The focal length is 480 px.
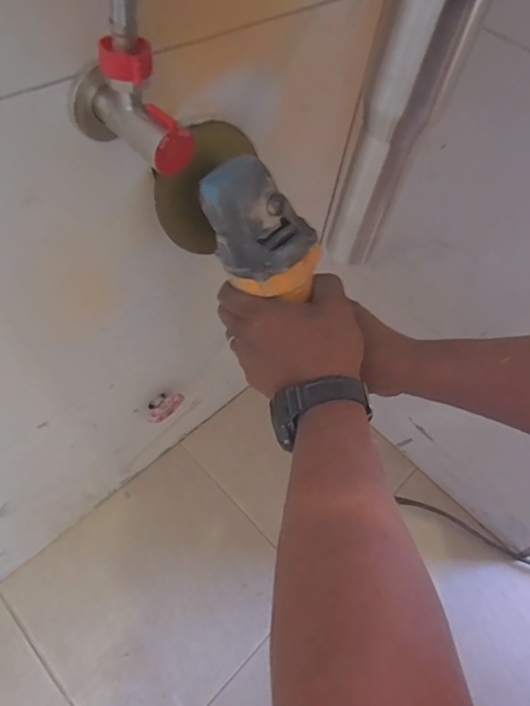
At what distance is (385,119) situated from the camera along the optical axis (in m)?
0.220

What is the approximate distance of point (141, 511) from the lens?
691 mm

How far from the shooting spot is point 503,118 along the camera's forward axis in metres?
0.416

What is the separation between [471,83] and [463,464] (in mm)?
501

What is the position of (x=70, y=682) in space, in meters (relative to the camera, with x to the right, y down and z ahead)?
(-0.231, 0.392, 0.570)

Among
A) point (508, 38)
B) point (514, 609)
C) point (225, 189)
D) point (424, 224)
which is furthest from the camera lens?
point (514, 609)

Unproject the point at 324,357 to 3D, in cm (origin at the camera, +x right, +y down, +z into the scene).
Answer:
(4.2, 0.3, 33.9)

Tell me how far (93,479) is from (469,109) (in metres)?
0.587

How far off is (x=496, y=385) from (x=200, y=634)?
0.504 m

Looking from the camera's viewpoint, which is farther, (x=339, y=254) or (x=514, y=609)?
(x=514, y=609)

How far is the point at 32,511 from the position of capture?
0.557 metres

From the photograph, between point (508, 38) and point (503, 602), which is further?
point (503, 602)

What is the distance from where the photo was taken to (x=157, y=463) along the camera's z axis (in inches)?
28.66

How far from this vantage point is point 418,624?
227mm

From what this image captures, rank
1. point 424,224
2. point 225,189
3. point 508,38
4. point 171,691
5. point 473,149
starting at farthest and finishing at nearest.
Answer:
point 171,691 > point 424,224 > point 473,149 > point 508,38 > point 225,189

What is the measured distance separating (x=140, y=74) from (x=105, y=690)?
649 millimetres

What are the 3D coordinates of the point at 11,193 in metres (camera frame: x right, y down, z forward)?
(-0.153, -0.096, 0.288)

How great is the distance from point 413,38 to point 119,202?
0.225 metres

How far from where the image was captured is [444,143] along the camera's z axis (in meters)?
0.460

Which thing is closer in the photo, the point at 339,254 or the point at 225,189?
the point at 339,254

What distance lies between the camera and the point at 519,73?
386 mm

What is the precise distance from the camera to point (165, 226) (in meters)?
0.372

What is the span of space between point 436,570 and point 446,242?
470 mm
